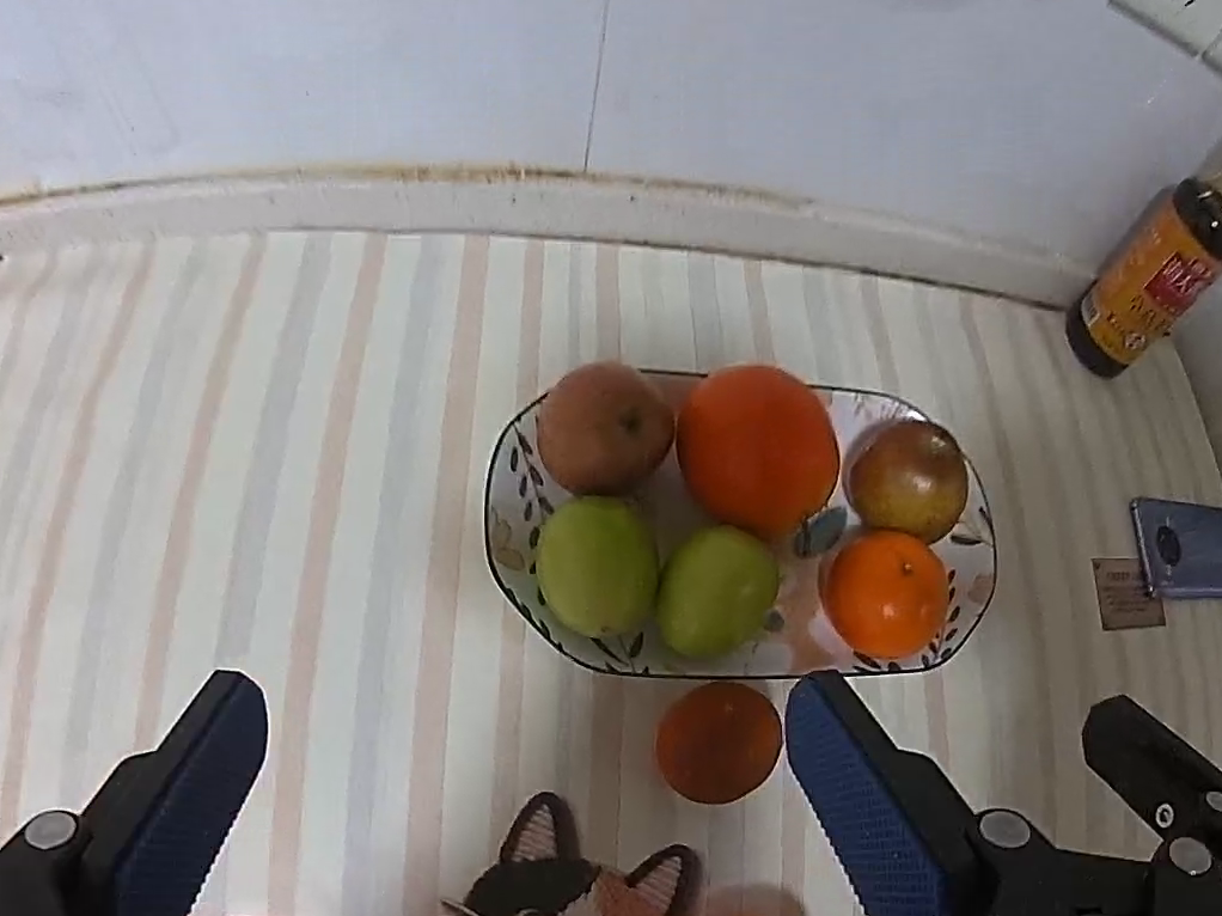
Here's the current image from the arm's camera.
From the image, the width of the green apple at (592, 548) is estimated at 51 mm.
